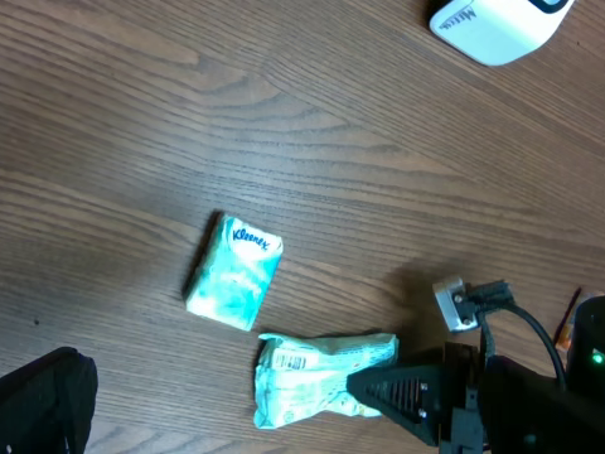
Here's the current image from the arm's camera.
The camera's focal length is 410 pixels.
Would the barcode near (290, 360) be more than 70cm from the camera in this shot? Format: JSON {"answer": false}
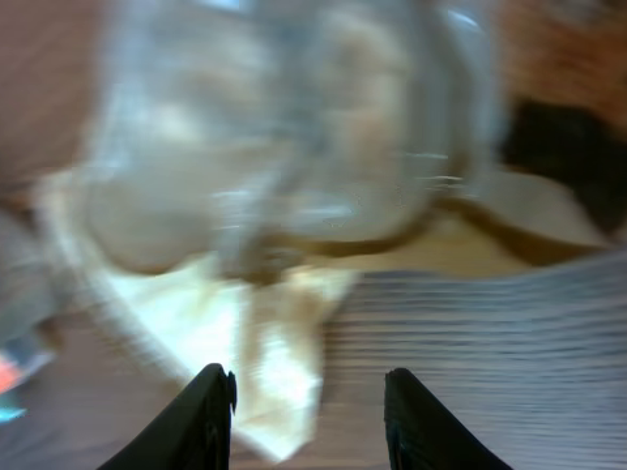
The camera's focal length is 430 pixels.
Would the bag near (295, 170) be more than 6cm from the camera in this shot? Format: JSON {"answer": true}
